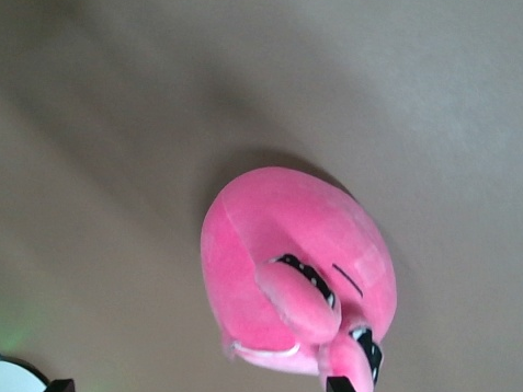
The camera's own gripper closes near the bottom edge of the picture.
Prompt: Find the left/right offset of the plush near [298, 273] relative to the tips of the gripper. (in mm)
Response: Approximately 53 mm right.

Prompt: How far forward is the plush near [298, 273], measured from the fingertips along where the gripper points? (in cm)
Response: The plush near [298, 273]: 9.6 cm.

